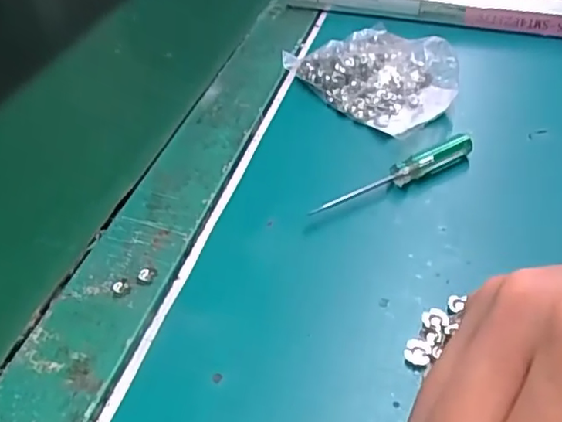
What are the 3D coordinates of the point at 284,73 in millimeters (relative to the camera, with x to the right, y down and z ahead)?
(3, -103, 433)

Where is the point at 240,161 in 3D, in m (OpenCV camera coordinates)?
(-0.025, -0.031, 0.365)

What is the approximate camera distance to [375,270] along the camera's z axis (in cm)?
29.7

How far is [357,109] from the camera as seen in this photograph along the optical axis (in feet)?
1.30

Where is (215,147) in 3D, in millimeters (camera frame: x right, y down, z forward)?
(-42, -41, 373)

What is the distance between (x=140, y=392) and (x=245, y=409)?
0.05m

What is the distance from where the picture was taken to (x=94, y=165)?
0.39 metres

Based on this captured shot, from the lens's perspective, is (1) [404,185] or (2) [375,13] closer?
(1) [404,185]

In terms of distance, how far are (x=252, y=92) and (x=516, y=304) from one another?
0.29 meters

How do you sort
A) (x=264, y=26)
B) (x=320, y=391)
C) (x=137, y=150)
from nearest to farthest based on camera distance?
1. (x=320, y=391)
2. (x=137, y=150)
3. (x=264, y=26)

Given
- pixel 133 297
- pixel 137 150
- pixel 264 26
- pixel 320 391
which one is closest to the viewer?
pixel 320 391

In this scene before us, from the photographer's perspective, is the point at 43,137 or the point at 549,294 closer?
the point at 549,294

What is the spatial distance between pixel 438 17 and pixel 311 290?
0.998ft

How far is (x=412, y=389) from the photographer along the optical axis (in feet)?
0.81

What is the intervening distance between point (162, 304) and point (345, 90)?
8.03 inches

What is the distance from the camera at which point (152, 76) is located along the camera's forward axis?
45.9 cm

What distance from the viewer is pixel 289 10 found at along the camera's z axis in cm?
51.5

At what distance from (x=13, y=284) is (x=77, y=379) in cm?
8.4

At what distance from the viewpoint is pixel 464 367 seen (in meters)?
0.17

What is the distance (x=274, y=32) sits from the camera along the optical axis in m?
0.49

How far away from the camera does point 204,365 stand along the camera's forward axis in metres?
0.26

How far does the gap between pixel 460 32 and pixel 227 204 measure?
0.905 ft

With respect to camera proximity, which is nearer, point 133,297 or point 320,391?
point 320,391
